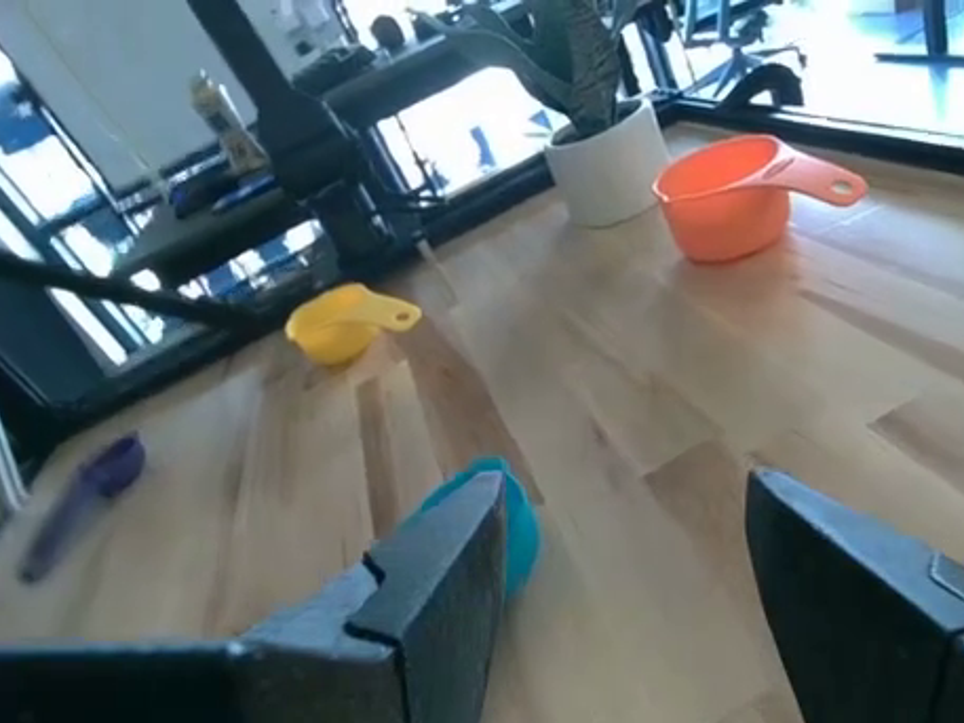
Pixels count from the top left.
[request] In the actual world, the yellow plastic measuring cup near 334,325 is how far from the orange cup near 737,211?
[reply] 0.319 m
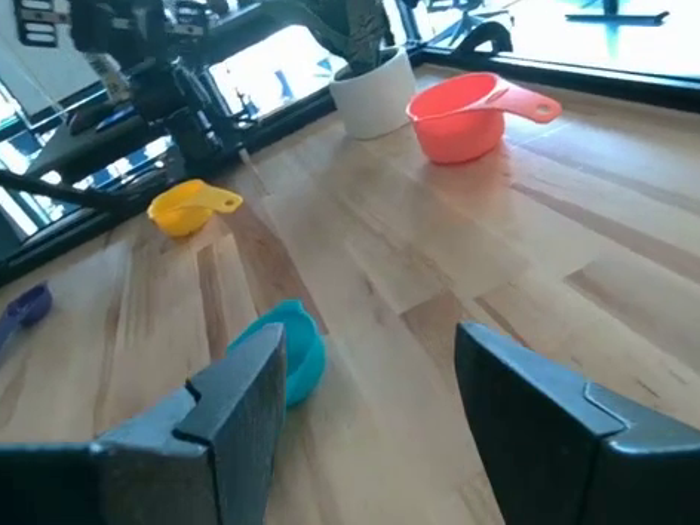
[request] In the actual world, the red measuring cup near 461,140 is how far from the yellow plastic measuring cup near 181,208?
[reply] 0.311 m
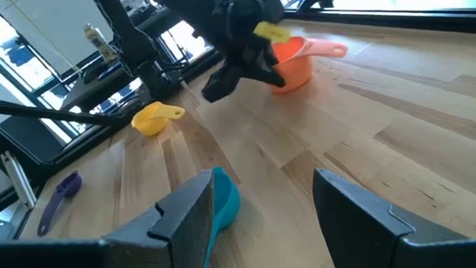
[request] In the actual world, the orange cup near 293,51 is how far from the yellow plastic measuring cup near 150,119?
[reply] 0.296 m
